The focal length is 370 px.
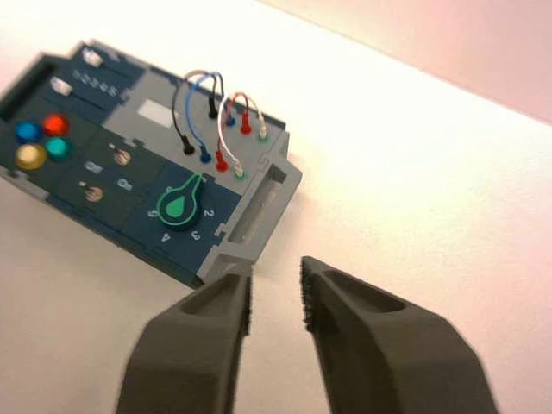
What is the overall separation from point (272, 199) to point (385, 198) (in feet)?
0.517

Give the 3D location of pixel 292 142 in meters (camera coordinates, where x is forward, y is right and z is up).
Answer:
(0.518, 0.023, 0.090)

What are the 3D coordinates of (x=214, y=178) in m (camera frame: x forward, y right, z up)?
(0.400, -0.068, 0.031)

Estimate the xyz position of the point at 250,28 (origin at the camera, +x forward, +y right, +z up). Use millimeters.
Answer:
(592, -42, 289)

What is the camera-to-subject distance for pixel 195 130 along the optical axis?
41.7cm

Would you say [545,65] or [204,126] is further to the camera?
[545,65]

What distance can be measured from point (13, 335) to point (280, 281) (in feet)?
1.058

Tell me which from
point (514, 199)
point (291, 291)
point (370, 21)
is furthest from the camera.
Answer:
point (370, 21)

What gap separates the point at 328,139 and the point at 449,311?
268 mm

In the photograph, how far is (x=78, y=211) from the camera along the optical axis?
37.9cm

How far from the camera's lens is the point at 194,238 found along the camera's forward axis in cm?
37.6

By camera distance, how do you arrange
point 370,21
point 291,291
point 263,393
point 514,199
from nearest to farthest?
1. point 263,393
2. point 291,291
3. point 514,199
4. point 370,21

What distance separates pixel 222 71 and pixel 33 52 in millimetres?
308

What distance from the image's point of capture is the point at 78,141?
40.8cm

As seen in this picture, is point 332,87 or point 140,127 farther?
point 332,87

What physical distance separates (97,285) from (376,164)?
39.6 centimetres

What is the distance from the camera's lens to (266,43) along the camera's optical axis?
58.2 cm

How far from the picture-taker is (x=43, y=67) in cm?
44.7

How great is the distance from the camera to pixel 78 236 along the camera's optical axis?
1.499ft

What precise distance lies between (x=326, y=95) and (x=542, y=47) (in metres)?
0.270

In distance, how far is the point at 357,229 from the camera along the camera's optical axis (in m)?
0.475

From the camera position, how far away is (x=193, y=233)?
14.88 inches

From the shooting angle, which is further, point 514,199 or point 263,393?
point 514,199
